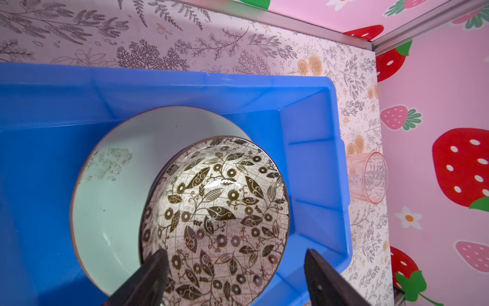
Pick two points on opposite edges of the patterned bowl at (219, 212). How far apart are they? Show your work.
True size ~ 11.4 cm
Edges: (141, 221), (289, 221)
Apparent size = 289 - 141 = 148 px
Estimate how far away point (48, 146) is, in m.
0.17
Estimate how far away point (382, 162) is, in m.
0.31
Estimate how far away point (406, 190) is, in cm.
51.1
